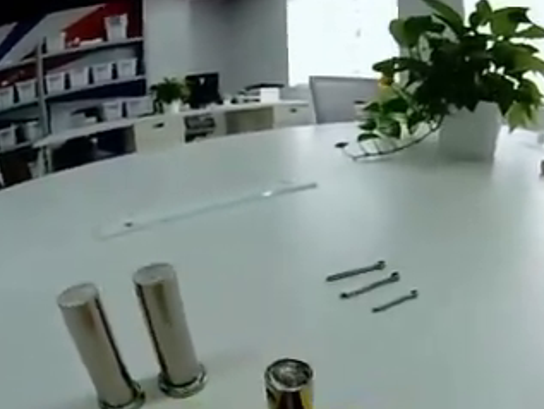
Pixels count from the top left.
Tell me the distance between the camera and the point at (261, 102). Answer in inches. 146.2
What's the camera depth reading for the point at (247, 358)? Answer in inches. 7.4
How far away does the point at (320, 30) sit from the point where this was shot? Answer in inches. 148.4
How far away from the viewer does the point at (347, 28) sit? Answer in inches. 133.9
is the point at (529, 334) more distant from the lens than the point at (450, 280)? No.
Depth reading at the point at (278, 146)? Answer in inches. 33.0
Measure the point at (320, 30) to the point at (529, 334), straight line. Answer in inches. 163.7
